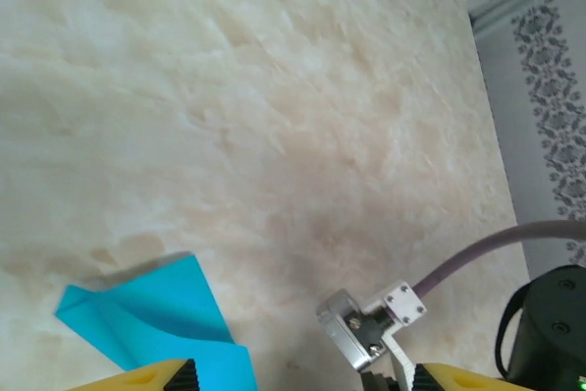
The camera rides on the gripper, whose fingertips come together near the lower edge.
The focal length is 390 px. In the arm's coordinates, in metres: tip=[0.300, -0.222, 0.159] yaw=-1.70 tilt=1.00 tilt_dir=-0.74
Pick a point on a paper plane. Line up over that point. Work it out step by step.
Paper plane: pixel (162, 319)
Spot straight below the gripper: (116, 368)
Offset right in the image ≈ 0.021 m
Offset up in the image ≈ 0.027 m
Image right, in the arm's axes = (cos(yaw), sin(yaw)) = (cos(-1.70), sin(-1.70)) = (-0.129, -0.992)
Image up, in the arm's axes = (-sin(yaw), cos(yaw)) = (0.992, -0.129)
Move = offset right × image right + offset up × image up = 0.021 × (-0.129, -0.992) + 0.027 × (0.992, -0.129) = (0.024, -0.024) m
New position = tip + move = (0.300, -0.222) + (0.024, -0.024) = (0.324, -0.246) m
Length of the move = √(0.024² + (-0.024)²) = 0.034 m
Lined up already (within 0.02 m)? 0.034 ≥ 0.02, so no
